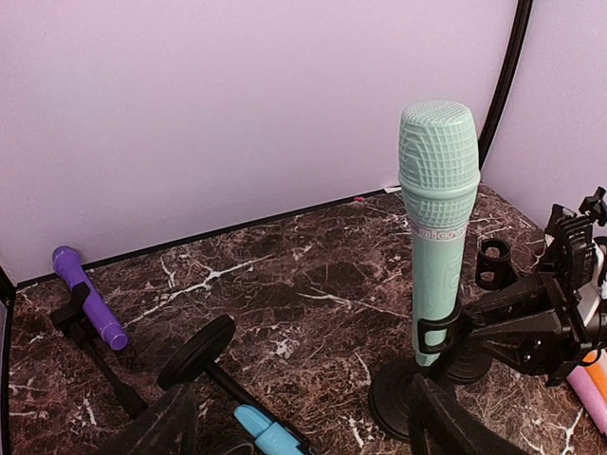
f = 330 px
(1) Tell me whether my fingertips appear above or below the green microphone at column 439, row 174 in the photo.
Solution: Below.
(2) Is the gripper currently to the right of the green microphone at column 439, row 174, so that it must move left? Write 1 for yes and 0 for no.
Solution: 0
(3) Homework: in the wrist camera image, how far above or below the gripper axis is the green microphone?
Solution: 5.2 centimeters up.
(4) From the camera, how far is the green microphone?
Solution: Approx. 14.2 centimeters.
